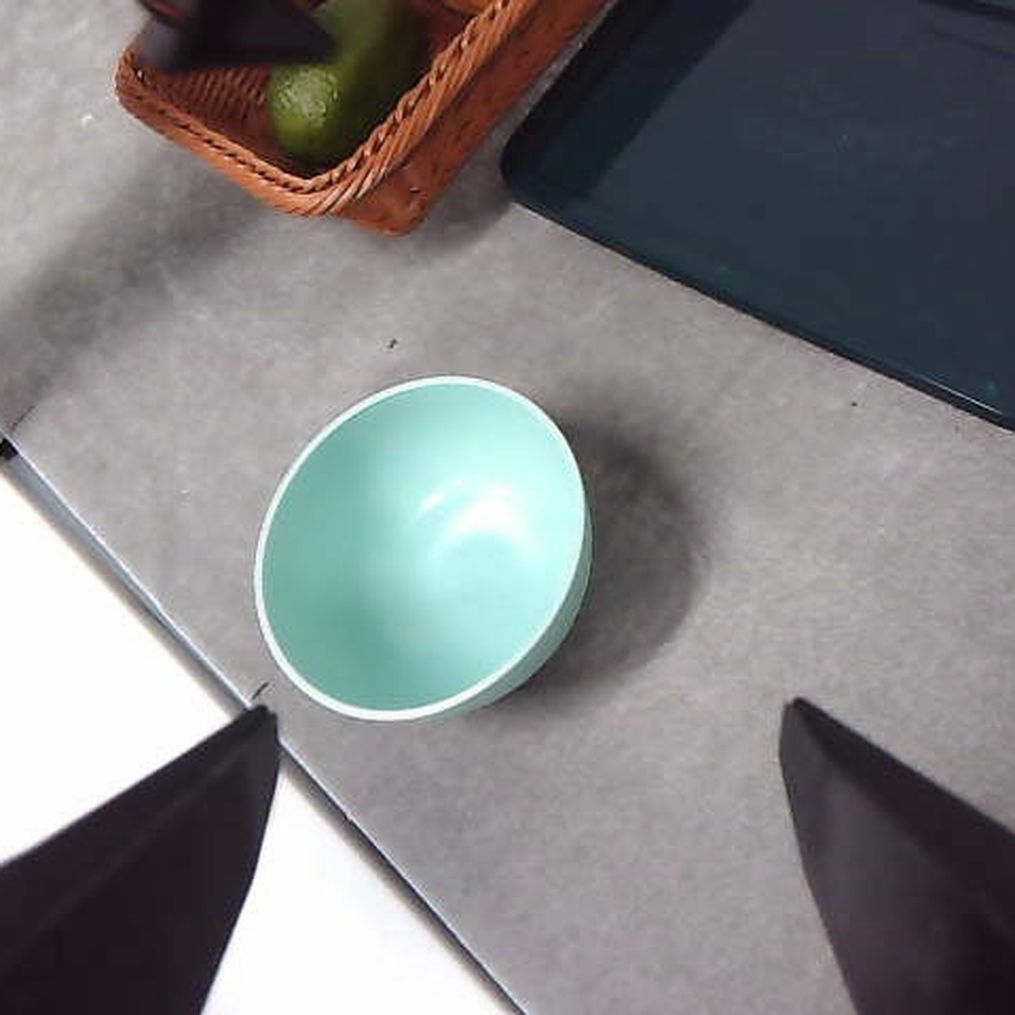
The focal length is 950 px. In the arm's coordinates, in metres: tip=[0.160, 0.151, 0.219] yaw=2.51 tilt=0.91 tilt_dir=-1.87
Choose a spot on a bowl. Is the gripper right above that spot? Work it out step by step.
Bowl: at (417, 550)
Where the gripper would land: (779, 885)
Error right in the picture: about -0.124 m
Error up in the picture: about 0.124 m
Picture right, in the arm's axes = (cos(yaw), sin(yaw)) = (cos(2.51), sin(2.51)) = (-0.807, 0.590)
Picture up, in the arm's axes = (-sin(yaw), cos(yaw)) = (-0.590, -0.807)
Move = error right * picture right + error up * picture up = -0.124 * (-0.807, 0.590) + 0.124 * (-0.590, -0.807) = (0.027, -0.173) m
New position = tip + move = (0.160, 0.151) + (0.027, -0.173) = (0.187, -0.022) m
Length of the move = sqrt(0.027^2 + (-0.173)^2) = 0.175 m
Lined up (within 0.02 m)? 0.175 >= 0.02, so no
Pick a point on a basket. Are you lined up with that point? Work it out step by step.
Basket: at (409, 159)
Where the gripper would land: (779, 885)
Error right in the picture: about -0.111 m
Error up in the picture: about 0.279 m
Picture right, in the arm's axes = (cos(yaw), sin(yaw)) = (cos(2.51), sin(2.51)) = (-0.807, 0.590)
Picture up, in the arm's axes = (-sin(yaw), cos(yaw)) = (-0.590, -0.807)
Move = error right * picture right + error up * picture up = -0.111 * (-0.807, 0.590) + 0.279 * (-0.590, -0.807) = (-0.075, -0.291) m
New position = tip + move = (0.160, 0.151) + (-0.075, -0.291) = (0.085, -0.140) m
Length of the move = sqrt((-0.075)^2 + (-0.291)^2) = 0.301 m
Lined up (within 0.02 m)? 0.301 >= 0.02, so no
